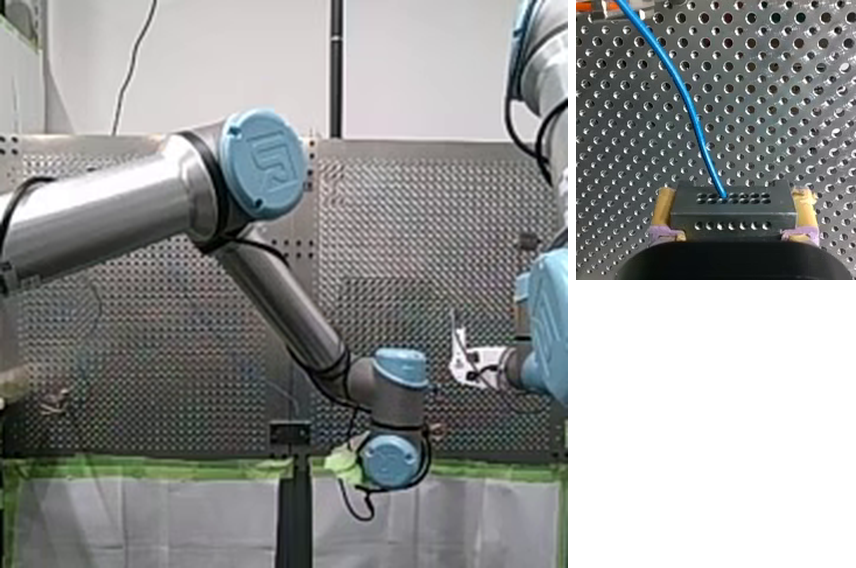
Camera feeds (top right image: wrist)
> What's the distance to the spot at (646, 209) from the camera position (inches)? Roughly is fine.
Around 16 in
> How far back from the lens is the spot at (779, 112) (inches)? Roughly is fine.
Around 13 in
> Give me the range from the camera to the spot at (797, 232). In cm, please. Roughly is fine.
Around 11 cm
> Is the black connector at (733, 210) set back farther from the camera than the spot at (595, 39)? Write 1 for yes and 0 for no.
0
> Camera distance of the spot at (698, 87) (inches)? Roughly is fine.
Around 13 in
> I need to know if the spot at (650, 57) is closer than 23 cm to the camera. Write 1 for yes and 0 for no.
0
